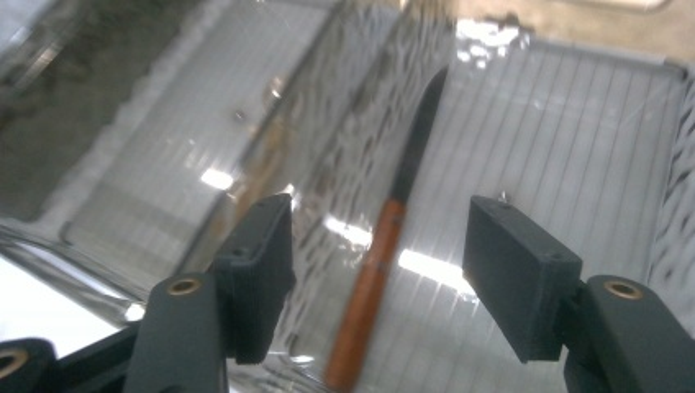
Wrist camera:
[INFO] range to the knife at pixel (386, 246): 200 millimeters.
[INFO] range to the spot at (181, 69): 282 millimeters.
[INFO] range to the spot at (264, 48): 278 millimeters.
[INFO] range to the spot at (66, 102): 217 millimeters.
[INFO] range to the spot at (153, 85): 269 millimeters.
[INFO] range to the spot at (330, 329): 188 millimeters.
